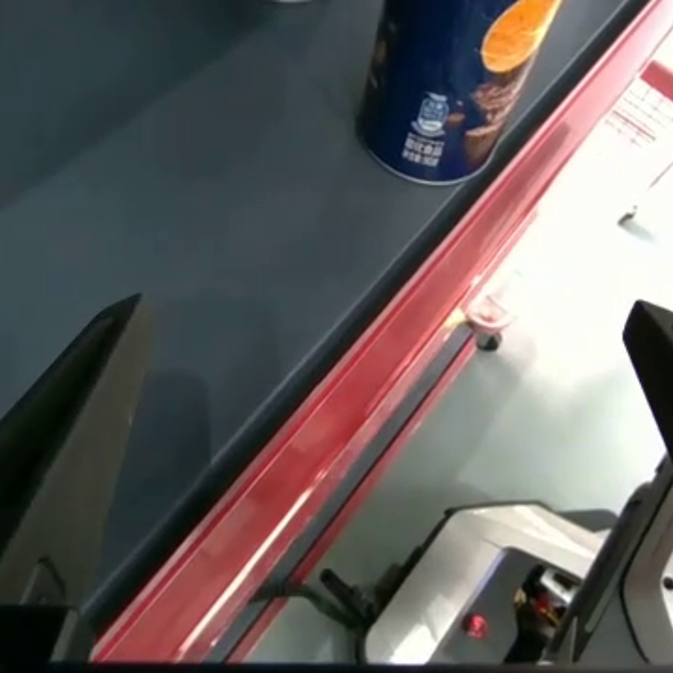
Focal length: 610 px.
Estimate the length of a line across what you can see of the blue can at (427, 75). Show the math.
Physical span ≈ 6.1 cm
Edge pixels: (372, 62), (517, 98)
Span in pixels = √((517 − 372)² + (98 − 62)²) = 149 px
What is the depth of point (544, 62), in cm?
32.1
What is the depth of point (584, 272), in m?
1.467
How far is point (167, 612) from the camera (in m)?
0.198
